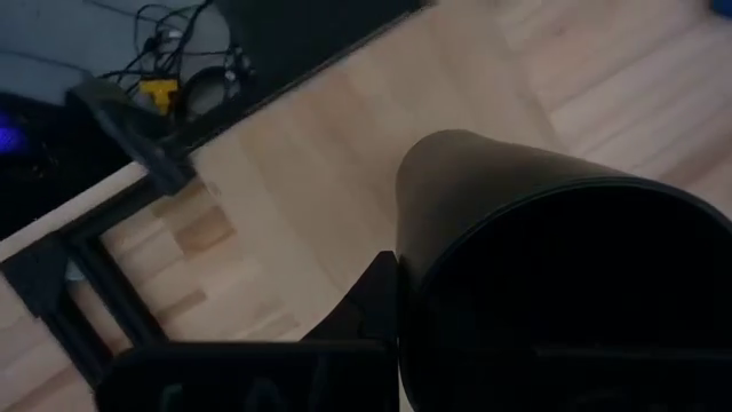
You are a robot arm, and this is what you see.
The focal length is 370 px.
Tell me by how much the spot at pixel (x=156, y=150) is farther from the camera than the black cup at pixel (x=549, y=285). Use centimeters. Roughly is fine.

18

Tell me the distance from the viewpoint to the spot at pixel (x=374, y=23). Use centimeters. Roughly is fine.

22

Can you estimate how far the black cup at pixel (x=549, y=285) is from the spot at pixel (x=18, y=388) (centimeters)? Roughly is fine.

48

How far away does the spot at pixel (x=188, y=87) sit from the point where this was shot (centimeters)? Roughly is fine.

109

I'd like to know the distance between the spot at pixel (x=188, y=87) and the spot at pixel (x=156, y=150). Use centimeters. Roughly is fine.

90

